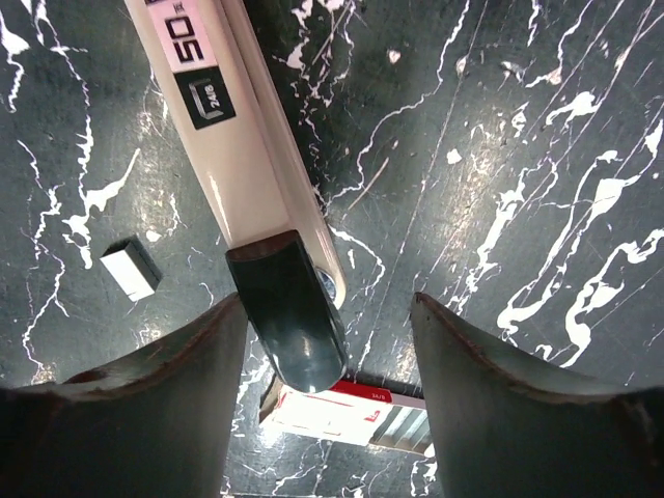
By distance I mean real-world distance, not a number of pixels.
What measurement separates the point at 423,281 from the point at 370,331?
4.0cm

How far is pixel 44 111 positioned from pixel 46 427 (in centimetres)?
14.9

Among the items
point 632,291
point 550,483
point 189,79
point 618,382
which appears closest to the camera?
point 550,483

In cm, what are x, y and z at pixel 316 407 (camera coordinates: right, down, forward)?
(-1.1, 8.7, 22.8)

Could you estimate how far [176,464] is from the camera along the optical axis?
8.2 centimetres

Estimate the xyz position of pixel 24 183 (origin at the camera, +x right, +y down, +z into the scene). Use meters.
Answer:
(-0.127, -0.029, 0.164)

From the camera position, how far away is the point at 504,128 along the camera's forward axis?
0.17m

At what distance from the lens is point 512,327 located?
22.7 cm

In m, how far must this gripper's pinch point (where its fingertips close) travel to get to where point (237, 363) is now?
0.04

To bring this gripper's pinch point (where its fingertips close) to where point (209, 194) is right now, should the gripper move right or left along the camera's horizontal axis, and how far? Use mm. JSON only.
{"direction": "left", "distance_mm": 37}

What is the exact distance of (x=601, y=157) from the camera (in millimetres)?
180

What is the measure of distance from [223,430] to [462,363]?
7.0 centimetres

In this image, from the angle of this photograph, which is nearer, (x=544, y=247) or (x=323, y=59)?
(x=323, y=59)

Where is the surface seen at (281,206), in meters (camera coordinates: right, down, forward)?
(-0.017, -0.014, 0.127)

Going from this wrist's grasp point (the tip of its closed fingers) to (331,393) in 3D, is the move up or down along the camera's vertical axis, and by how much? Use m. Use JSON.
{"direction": "down", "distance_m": 0.058}

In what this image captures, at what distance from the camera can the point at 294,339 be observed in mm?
136

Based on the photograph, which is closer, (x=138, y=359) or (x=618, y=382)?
(x=138, y=359)

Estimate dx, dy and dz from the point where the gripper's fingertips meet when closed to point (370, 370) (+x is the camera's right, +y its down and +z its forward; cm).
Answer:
(2.2, 4.8, 8.4)

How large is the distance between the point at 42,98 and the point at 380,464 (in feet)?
0.91

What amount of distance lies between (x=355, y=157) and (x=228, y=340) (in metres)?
0.09

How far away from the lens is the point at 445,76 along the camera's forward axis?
0.16m

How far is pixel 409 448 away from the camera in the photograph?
0.873 feet

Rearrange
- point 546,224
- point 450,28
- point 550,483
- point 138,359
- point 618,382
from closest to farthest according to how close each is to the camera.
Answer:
1. point 550,483
2. point 138,359
3. point 450,28
4. point 546,224
5. point 618,382

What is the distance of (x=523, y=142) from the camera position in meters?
0.17

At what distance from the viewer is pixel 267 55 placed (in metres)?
0.15

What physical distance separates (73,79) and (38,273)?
91 mm

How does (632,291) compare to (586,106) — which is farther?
(632,291)
